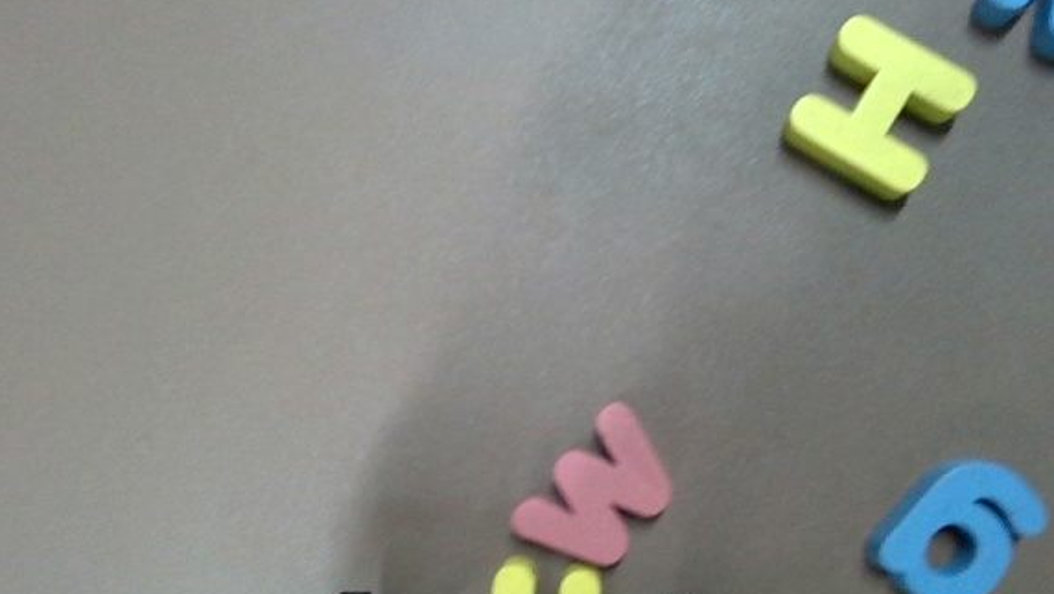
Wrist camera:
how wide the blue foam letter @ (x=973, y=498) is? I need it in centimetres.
Side to side, the width of the blue foam letter @ (x=973, y=498) is about 3.4cm.
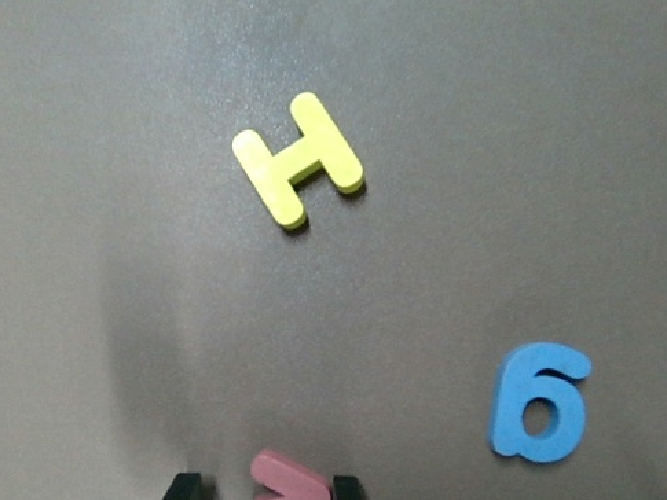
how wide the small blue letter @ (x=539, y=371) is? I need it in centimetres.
Side to side, the width of the small blue letter @ (x=539, y=371) is about 2.4cm.
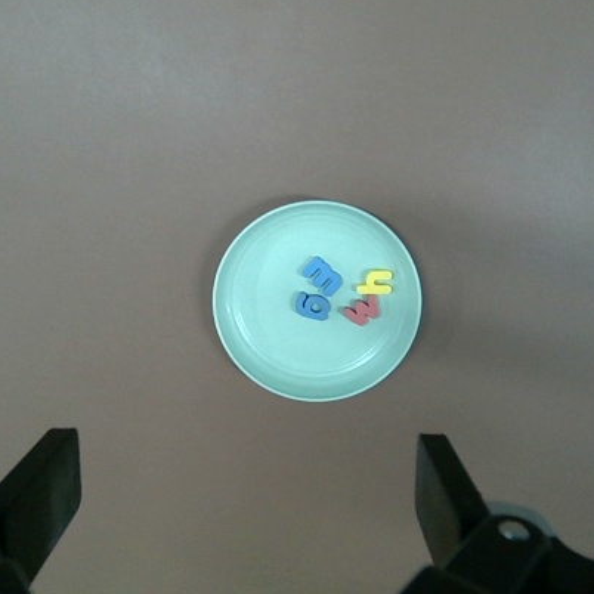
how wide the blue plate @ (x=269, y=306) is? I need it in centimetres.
Side to side, the width of the blue plate @ (x=269, y=306) is about 19.9cm.
